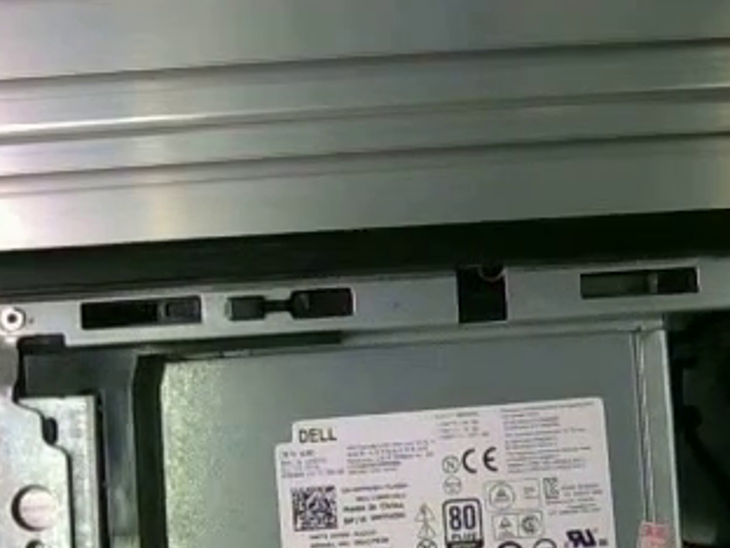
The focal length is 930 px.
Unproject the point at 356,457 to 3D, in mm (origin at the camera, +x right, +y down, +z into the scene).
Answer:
(-2, 43, 212)

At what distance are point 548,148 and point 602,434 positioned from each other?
0.653ft

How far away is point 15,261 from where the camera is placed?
209 mm

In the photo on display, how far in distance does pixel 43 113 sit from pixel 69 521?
9.47 inches

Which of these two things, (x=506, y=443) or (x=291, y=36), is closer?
(x=506, y=443)

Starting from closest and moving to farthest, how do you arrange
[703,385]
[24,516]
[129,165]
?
[24,516], [703,385], [129,165]

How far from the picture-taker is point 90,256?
21.1 cm

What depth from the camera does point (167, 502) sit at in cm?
21.1

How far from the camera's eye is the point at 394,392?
215mm

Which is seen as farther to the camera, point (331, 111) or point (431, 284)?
point (331, 111)

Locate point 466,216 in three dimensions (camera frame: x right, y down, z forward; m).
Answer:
(0.042, -0.023, 0.385)

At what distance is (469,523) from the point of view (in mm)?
209

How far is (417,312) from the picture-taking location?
0.684 ft

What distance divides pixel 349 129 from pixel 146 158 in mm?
84

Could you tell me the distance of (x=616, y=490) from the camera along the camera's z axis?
0.210m

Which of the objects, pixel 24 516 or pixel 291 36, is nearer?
pixel 24 516

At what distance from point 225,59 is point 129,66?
0.129 feet

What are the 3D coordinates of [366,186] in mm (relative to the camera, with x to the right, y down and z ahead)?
(1, -35, 388)

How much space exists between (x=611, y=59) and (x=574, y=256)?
0.694ft

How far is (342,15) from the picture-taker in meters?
0.401

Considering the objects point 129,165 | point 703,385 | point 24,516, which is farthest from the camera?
point 129,165

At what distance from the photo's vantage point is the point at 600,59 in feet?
1.296

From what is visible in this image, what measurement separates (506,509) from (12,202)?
0.265 metres
